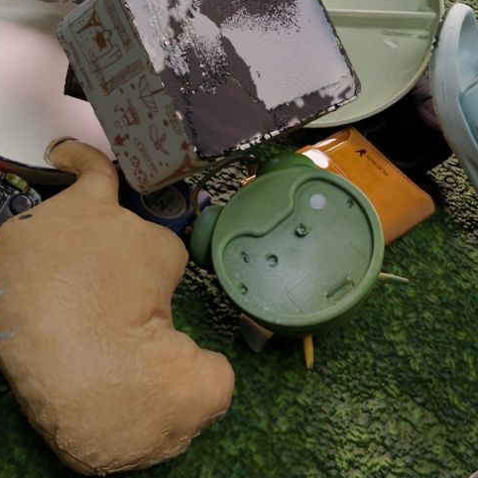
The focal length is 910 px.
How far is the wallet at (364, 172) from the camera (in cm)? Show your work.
Edges: (326, 137), (414, 228)
Actual size ≈ 10.0 cm
Size in the image = √((414 − 326)² + (228 − 137)²) = 127 px
Distance = focal length × actual size / size in the image = 910 × 10.0 / 127 = 71.7 cm
